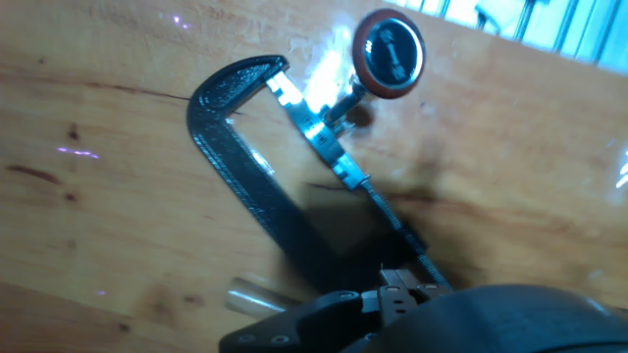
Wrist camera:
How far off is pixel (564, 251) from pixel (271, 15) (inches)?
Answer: 16.4 inches
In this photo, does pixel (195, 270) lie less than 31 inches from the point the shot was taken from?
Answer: yes
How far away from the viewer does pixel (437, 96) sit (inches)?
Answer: 19.1 inches
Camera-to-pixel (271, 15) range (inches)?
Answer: 19.1 inches
